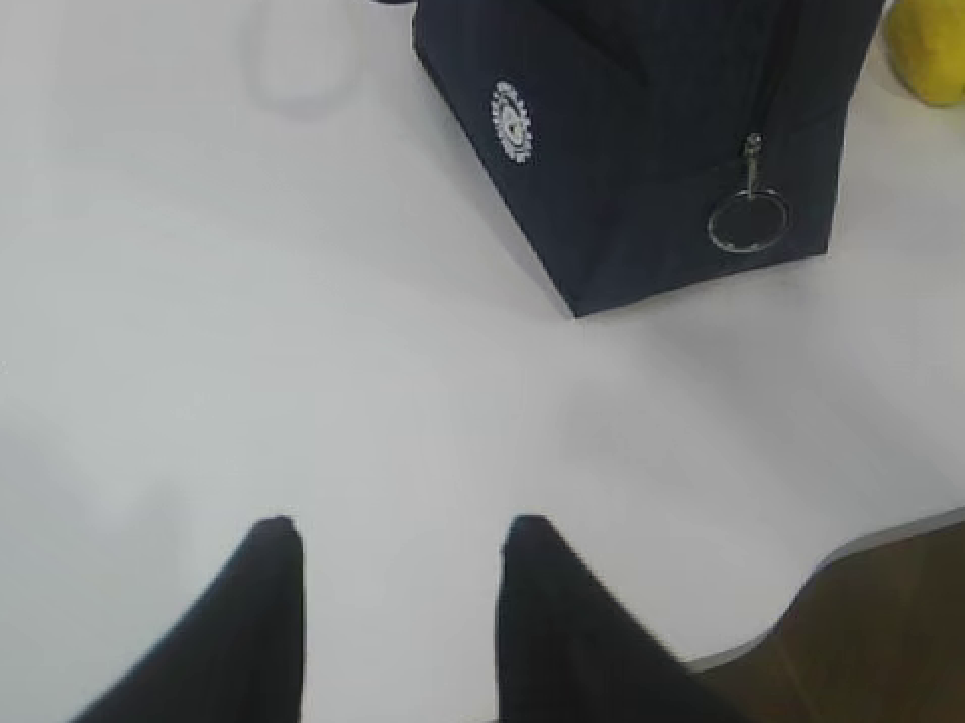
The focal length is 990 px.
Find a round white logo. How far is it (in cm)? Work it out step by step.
Pixel: (511, 122)
Edges: (498, 82), (524, 160)
Span in pixels = sqrt((524 - 498)**2 + (160 - 82)**2) = 82 px
Actual span ~ 3.6 cm
Distance from the camera = focal length * actual span / span in pixels = 990 * 3.6 / 82 = 43.5 cm
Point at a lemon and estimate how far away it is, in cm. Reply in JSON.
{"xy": [941, 35], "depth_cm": 49.0}
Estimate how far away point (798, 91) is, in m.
0.357
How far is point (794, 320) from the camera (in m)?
0.432
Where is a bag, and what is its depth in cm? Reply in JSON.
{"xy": [642, 45], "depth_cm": 33.7}
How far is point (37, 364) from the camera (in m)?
0.436
